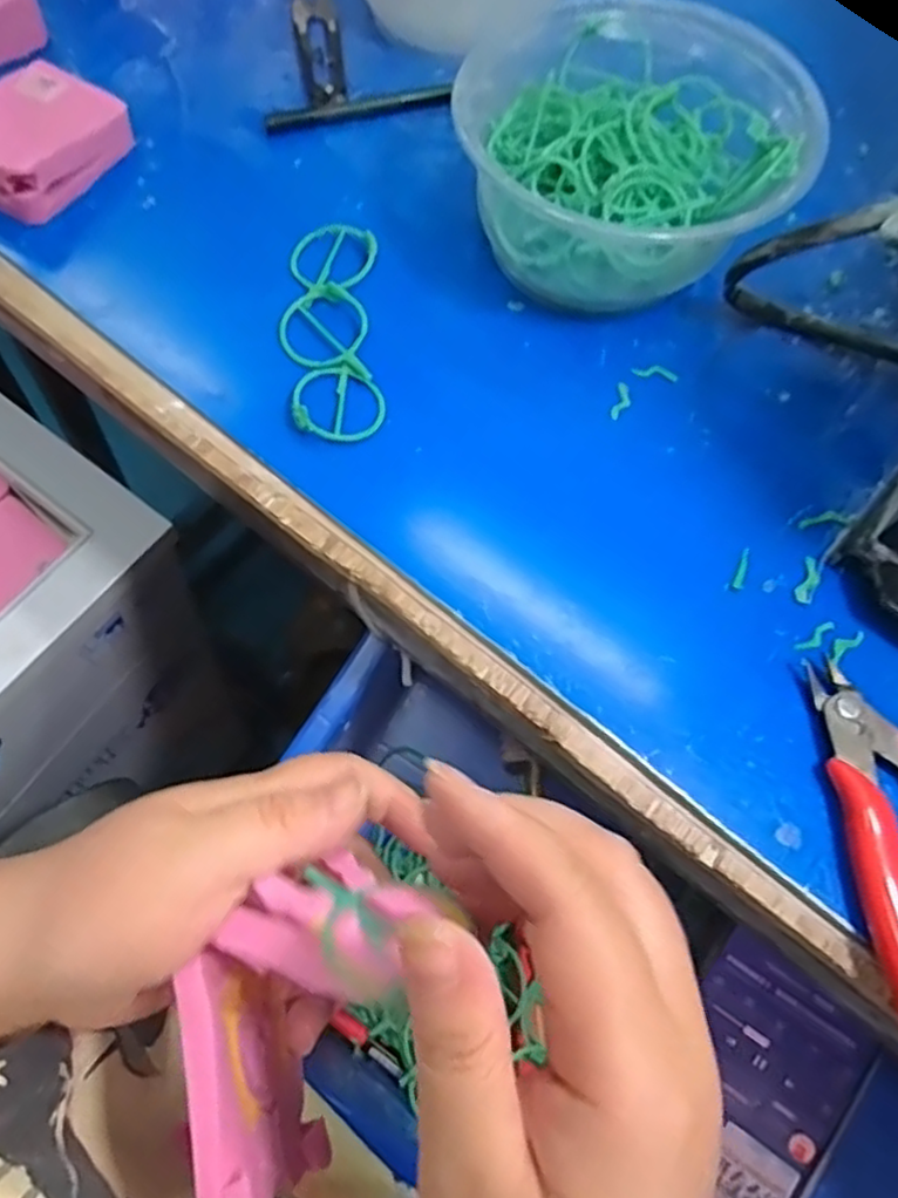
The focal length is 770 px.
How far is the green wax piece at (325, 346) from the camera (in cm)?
31.7
